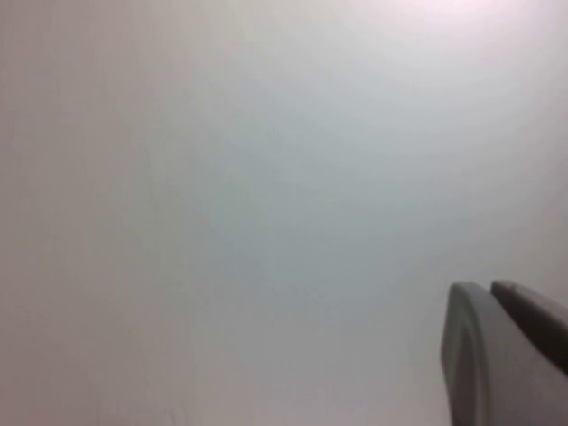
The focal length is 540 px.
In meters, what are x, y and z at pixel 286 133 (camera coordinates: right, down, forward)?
(0.003, -0.087, 0.588)

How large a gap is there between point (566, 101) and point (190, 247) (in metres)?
0.439

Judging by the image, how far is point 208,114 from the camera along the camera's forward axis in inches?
22.91

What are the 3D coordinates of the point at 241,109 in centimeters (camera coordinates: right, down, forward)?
(-4.6, -11.1, 58.4)

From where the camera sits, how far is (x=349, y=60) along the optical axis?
1.930ft

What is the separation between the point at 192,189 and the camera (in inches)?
23.06

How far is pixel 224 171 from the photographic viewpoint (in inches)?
23.07

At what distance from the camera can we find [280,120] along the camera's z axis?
0.587 meters

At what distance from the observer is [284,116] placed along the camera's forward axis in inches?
23.12

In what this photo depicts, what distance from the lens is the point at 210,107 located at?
582 millimetres

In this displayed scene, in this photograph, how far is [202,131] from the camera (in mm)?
582

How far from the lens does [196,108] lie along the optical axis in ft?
1.906

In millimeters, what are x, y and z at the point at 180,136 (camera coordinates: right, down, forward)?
(-111, -82, 581)
